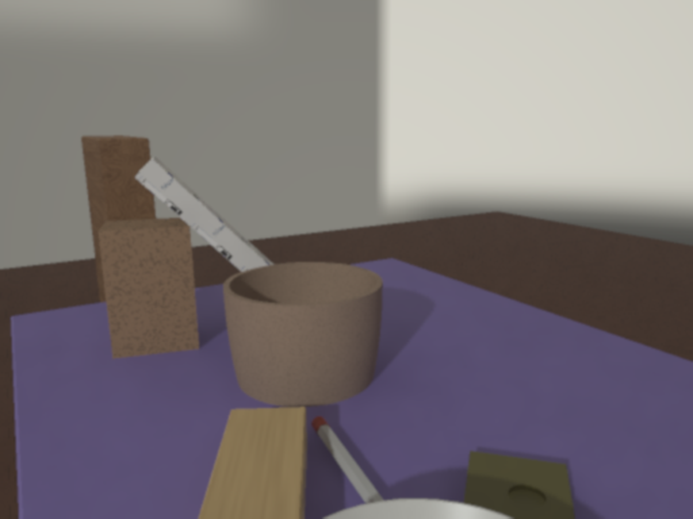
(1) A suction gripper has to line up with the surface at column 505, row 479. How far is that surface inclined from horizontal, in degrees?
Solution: about 0°
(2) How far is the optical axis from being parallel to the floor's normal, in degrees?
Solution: about 76°
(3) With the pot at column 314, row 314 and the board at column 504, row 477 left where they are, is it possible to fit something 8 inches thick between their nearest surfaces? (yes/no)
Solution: no
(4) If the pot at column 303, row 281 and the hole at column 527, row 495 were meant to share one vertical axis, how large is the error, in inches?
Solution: about 9 inches
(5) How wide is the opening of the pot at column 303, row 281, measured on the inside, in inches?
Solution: about 5 inches
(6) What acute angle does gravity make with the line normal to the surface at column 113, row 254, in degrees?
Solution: about 90°
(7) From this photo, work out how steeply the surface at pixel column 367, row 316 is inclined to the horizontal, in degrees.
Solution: about 88°
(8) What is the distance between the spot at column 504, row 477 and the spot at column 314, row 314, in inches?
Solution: about 6 inches
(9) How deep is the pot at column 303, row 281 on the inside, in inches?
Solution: about 3 inches
